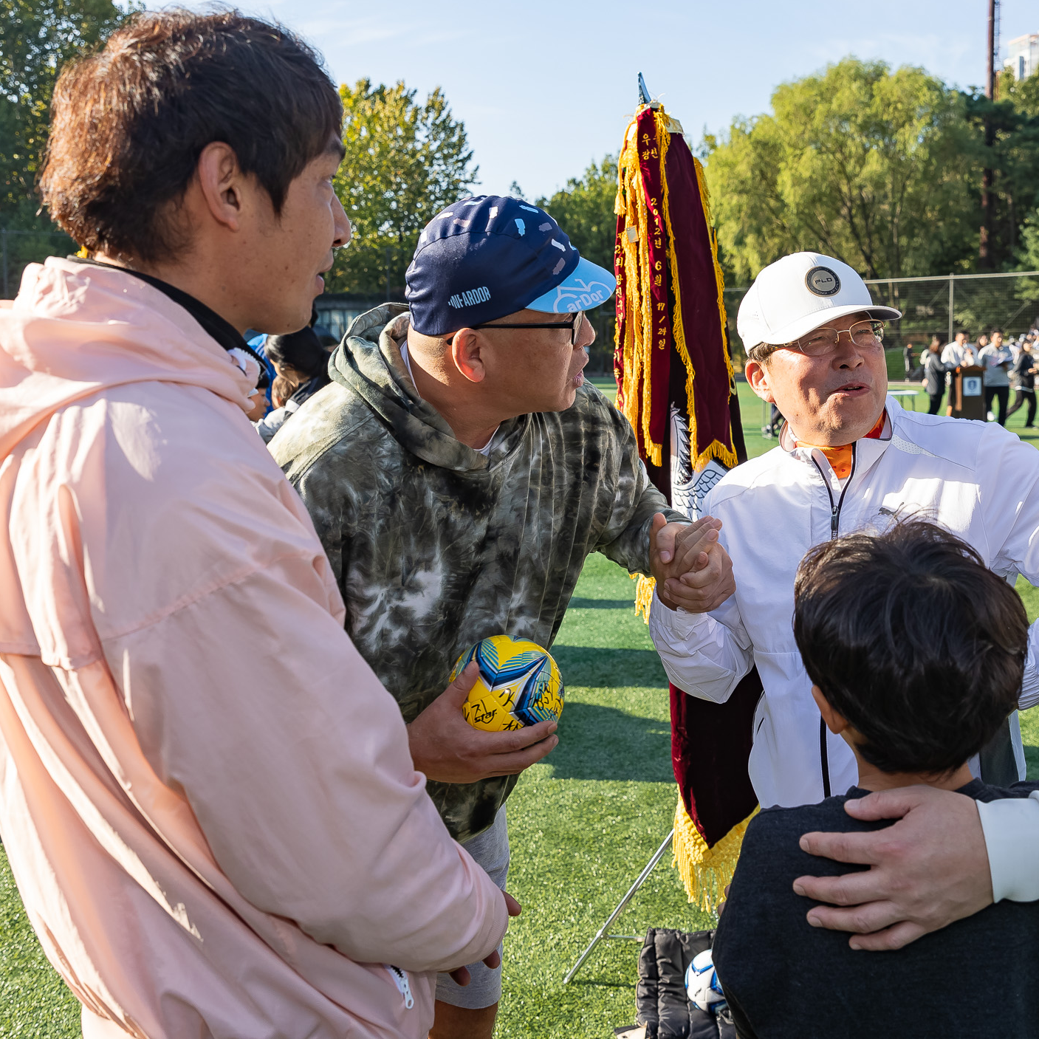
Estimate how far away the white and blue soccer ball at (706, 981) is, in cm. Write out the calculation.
Endpoints: (698, 953), (716, 1013)
True size: about 18.9 cm
Apparent size = sqrt((716 - 698)^2 + (1013 - 953)^2) = 63 px
Focal length: about 1030 px
Distance from the camera = focal length * true size / apparent size = 1030 * 18.9 / 63 = 309.0 cm
